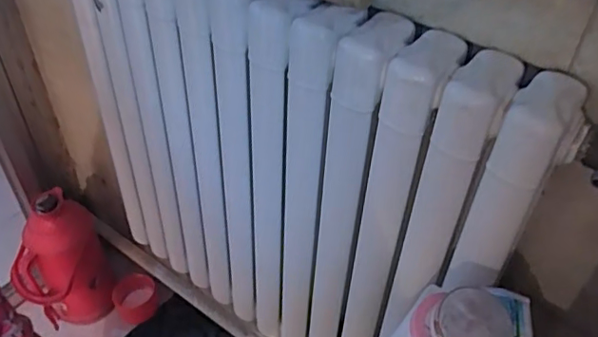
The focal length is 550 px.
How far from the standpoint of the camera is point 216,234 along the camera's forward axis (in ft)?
3.313

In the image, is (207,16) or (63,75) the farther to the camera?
(63,75)

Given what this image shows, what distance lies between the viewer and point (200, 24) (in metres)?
0.676

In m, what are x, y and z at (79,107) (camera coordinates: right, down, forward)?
(-0.532, -0.147, 1.333)

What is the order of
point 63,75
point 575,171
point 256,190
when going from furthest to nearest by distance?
point 63,75 > point 256,190 > point 575,171

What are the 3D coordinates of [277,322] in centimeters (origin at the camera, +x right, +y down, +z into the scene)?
(-4.2, 29.0, 104.0)

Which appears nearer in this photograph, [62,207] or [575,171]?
[575,171]

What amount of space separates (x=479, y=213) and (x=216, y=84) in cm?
38.5

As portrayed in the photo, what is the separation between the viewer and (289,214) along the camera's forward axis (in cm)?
87.1

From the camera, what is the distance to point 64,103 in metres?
1.359

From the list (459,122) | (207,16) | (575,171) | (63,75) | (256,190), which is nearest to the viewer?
(459,122)

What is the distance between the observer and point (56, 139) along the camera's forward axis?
4.835 ft

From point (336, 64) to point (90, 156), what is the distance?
1052 millimetres

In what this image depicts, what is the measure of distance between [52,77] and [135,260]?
0.511 metres

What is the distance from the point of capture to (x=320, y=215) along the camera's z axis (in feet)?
2.707

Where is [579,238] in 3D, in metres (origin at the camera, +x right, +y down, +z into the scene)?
(0.316, 0.079, 0.628)

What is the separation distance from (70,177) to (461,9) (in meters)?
1.302

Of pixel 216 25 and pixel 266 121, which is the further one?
pixel 266 121

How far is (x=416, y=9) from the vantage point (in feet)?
1.868

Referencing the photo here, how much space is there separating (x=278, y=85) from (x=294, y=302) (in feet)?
1.532

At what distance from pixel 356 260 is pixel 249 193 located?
24.4 centimetres

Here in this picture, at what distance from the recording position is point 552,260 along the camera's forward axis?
26.18 inches

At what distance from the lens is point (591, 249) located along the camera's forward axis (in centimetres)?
62.7
